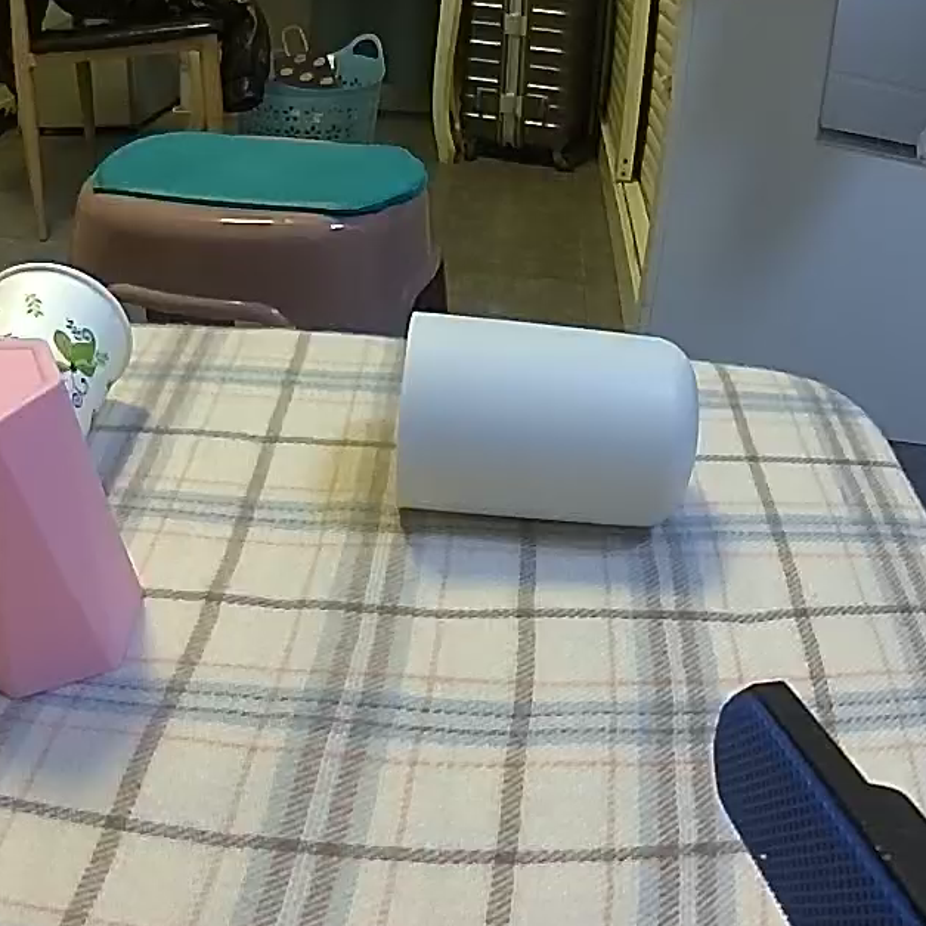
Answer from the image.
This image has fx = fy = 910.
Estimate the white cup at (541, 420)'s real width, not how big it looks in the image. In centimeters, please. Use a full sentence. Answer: A gripper closing on the white cup at (541, 420) needs an opening of about 6.9 centimeters.
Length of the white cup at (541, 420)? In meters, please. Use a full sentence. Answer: The actual length of the white cup at (541, 420) is close to 0.103 meters.
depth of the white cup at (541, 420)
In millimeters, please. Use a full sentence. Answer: The white cup at (541, 420) lies at roughly 299 millimeters from the camera.
